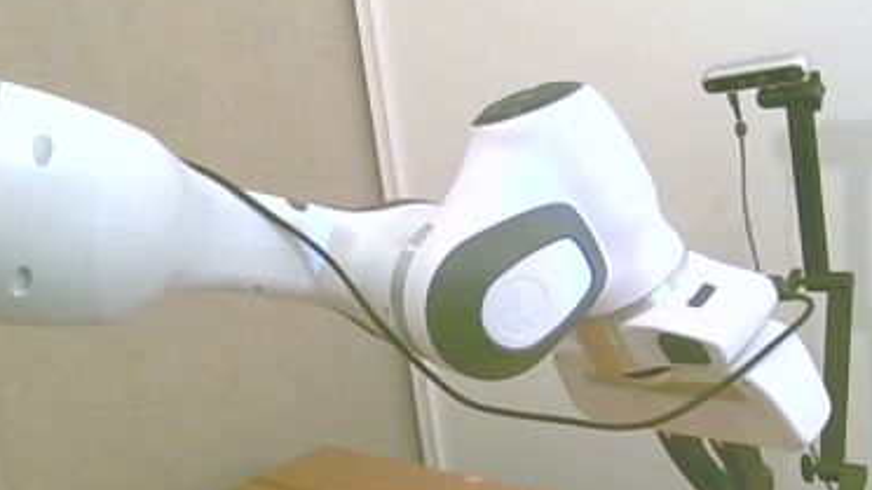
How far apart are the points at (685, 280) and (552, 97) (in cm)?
13.7
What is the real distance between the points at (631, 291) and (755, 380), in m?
0.09
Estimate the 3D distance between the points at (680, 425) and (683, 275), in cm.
11.7
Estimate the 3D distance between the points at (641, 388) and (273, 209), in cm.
26.6
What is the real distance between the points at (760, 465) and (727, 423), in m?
0.07
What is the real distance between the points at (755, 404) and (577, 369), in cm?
14.4
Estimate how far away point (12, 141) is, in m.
0.37
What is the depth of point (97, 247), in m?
0.39
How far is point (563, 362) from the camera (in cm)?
65.9
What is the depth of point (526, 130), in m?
0.49
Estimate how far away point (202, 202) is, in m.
0.49
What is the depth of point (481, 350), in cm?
48.8
